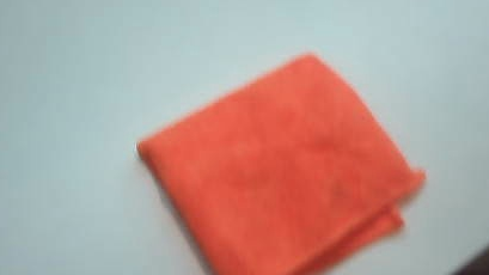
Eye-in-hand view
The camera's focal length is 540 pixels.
The true width of the orange cloth is 6 in.
From the viewpoint of this photo, the orange cloth is 15 in away.
